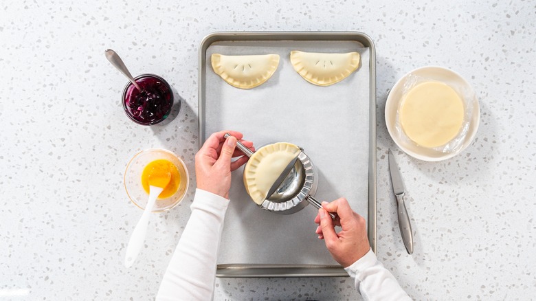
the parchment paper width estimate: 0.29 m
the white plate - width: 0.17 m
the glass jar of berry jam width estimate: 0.09 m
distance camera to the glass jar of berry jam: 0.98 m
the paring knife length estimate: 0.19 m
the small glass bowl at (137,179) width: 0.12 m
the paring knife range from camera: 1.00 m
